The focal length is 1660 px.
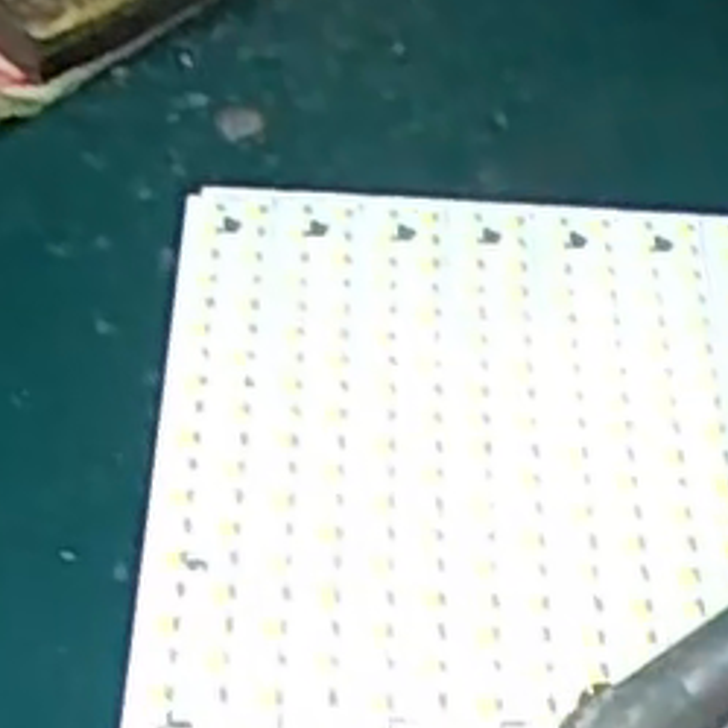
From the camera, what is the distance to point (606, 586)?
0.291 metres

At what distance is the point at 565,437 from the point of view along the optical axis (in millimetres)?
313

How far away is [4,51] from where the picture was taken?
403 millimetres

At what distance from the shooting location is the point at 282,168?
39.5 cm

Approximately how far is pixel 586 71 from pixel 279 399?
0.155 m

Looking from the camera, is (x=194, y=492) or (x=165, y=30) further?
(x=165, y=30)

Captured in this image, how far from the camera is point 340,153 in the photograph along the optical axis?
0.398 m

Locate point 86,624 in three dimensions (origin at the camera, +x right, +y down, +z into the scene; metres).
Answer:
(-0.051, 0.048, 0.308)

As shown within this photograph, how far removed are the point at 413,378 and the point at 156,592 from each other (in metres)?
0.068

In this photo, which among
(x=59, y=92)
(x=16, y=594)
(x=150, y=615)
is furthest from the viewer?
(x=59, y=92)

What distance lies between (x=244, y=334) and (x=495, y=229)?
60 mm

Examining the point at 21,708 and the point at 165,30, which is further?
the point at 165,30

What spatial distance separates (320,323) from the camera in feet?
1.079

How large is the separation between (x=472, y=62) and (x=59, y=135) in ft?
0.341

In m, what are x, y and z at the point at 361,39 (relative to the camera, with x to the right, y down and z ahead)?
(-0.001, -0.082, 0.423)

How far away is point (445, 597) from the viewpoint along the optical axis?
287 millimetres

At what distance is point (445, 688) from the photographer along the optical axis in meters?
0.276

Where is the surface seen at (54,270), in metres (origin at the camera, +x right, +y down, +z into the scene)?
(-0.068, -0.020, 0.367)

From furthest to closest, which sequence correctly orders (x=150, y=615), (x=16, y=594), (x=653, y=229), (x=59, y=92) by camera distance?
(x=59, y=92) > (x=653, y=229) > (x=16, y=594) > (x=150, y=615)

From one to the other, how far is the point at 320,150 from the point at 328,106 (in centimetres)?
1.5

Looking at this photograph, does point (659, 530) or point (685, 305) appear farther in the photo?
point (685, 305)

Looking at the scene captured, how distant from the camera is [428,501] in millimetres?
302
